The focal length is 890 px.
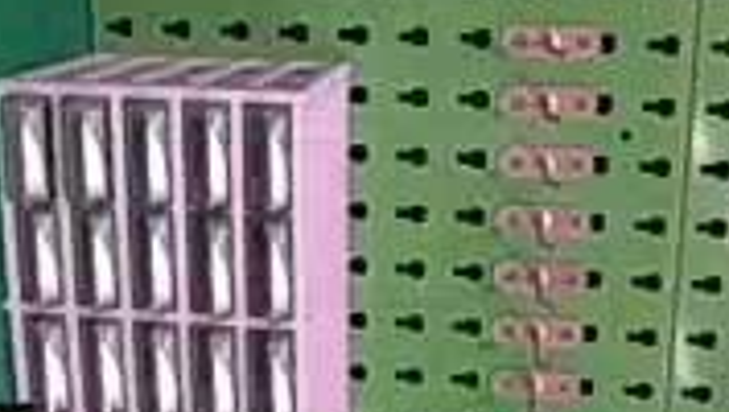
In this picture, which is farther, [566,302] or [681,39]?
[566,302]

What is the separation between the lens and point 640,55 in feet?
2.240

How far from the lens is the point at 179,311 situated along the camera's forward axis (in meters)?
0.646

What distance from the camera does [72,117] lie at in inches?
24.15

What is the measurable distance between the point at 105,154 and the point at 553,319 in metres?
0.390

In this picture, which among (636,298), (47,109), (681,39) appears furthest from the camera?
(636,298)

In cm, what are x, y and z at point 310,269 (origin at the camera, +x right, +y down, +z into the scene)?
(-3.6, 4.4, 64.1)

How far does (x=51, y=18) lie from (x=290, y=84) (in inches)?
8.44

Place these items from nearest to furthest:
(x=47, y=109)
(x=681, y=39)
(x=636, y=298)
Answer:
(x=47, y=109)
(x=681, y=39)
(x=636, y=298)

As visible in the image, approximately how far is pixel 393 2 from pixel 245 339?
0.934ft

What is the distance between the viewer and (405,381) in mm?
832

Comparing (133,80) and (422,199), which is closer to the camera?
(133,80)

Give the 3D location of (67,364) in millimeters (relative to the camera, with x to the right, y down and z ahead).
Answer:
(-211, 112, 674)

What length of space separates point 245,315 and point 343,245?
0.444 ft

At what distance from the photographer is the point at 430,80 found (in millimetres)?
719

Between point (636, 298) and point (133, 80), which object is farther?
point (636, 298)

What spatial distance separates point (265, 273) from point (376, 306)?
17.4 cm

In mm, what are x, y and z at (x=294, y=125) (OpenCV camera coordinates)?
(-45, -54, 590)

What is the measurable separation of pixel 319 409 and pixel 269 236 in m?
0.152

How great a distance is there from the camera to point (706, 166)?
2.387 ft

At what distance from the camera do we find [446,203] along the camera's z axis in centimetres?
74.8

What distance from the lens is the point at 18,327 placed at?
2.218 feet

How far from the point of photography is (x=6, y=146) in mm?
630
